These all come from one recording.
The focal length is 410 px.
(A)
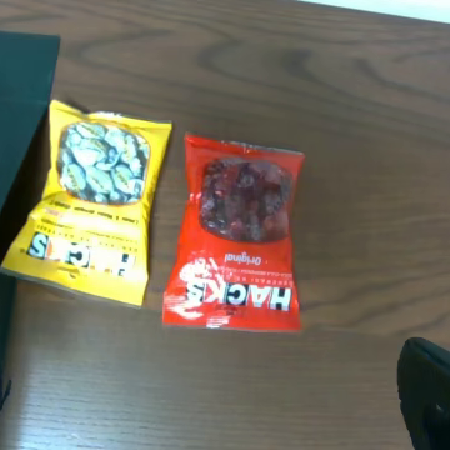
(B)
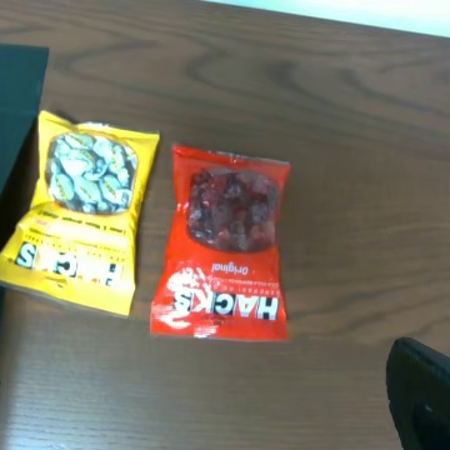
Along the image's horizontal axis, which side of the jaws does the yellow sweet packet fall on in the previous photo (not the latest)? Left.
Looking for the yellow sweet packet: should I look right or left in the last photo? Left.
